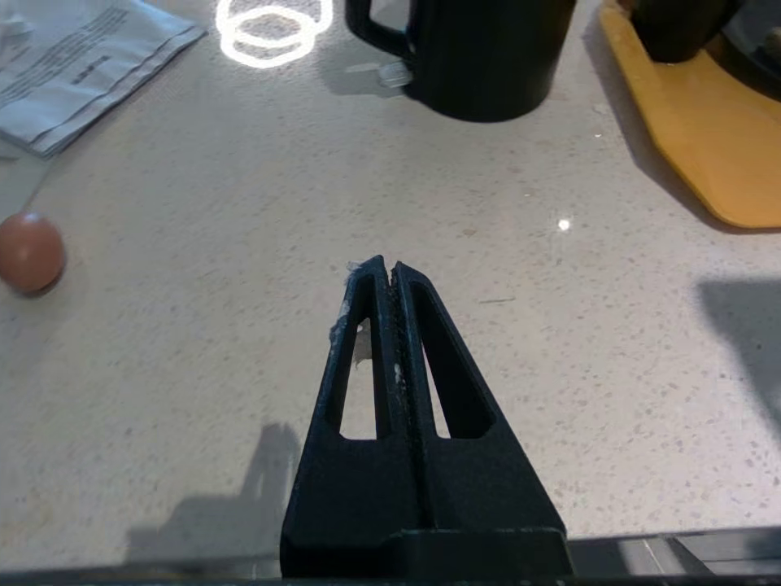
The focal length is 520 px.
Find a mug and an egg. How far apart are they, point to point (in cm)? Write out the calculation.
Mug: at (478, 47), depth ~ 39.6 cm
Egg: at (26, 238), depth ~ 36.3 cm
Difference across the image ~ 35.8 cm
Depth difference = 39.6 - 36.3 = 3.3 cm
Straight-line distance = sqrt(difference across the image**2 + depth difference**2) = sqrt(35.8**2 + 3.3**2) = 36.0 cm
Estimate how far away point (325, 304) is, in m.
0.367
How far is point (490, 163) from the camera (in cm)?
42.9
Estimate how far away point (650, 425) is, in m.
0.321
